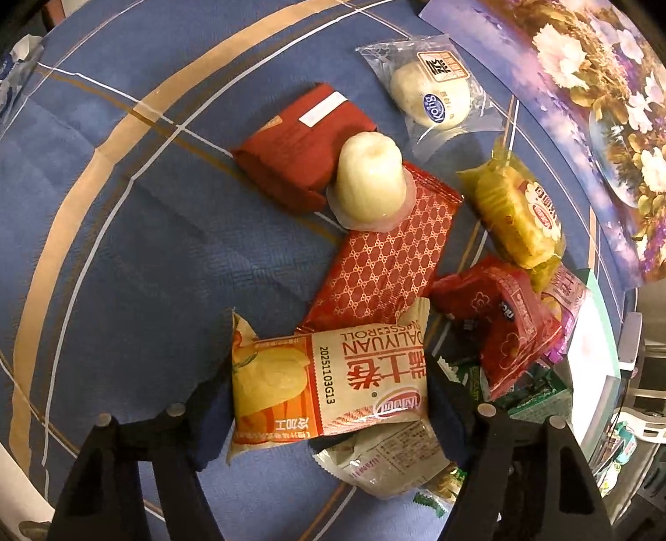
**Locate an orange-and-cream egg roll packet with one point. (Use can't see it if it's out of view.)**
(330, 384)

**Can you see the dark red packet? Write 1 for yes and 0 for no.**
1

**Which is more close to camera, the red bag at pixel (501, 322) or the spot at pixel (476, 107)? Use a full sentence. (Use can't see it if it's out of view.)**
Comparing the red bag at pixel (501, 322) with the spot at pixel (476, 107), the nearer to the camera is the red bag at pixel (501, 322).

